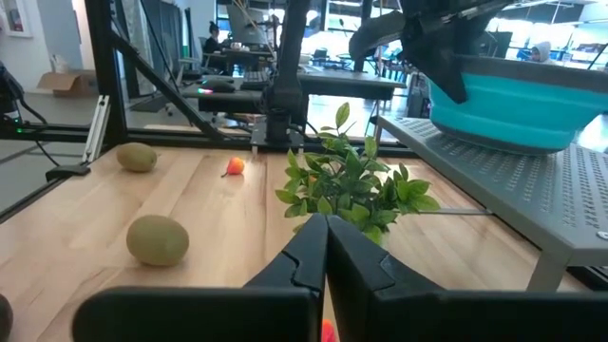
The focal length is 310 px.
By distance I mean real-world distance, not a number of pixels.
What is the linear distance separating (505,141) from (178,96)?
625mm

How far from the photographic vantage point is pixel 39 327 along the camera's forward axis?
0.852ft

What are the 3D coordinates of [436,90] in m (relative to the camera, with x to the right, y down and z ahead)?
(0.145, -0.088, 0.329)

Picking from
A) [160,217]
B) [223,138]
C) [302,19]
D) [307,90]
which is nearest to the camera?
[160,217]

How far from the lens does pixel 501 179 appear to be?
245 millimetres

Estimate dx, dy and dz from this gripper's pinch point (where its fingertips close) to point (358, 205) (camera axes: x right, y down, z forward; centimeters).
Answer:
(4.2, 1.2, 17.5)

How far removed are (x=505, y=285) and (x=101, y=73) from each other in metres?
0.786

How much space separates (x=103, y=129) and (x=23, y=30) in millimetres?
4482

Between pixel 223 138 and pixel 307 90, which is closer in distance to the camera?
pixel 223 138

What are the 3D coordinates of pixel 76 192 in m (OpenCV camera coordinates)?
(-0.349, 0.030, 0.474)

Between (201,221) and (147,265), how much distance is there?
10.2 centimetres

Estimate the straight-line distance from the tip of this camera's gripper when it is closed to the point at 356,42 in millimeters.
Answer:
218

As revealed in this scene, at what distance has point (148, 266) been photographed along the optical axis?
339mm

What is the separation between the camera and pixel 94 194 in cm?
47.2

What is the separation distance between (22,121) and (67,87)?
399.7cm

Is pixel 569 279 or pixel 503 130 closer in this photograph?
pixel 503 130

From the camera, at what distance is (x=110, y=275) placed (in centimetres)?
32.1

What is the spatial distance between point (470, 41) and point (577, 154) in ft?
0.599

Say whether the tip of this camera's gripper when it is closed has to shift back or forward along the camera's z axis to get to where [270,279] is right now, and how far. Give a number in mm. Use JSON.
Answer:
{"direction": "back", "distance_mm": 48}

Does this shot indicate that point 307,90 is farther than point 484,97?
Yes

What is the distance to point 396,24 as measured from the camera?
0.911 ft

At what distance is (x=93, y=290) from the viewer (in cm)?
30.0

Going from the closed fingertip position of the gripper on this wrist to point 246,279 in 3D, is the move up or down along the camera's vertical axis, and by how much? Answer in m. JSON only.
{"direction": "down", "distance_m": 0.098}

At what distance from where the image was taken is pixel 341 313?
3.21 inches

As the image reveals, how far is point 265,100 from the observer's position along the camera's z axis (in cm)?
70.2

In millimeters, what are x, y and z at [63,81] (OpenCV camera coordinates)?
(-2977, -1146, 3810)

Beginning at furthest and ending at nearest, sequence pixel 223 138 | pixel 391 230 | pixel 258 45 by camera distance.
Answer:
1. pixel 258 45
2. pixel 223 138
3. pixel 391 230
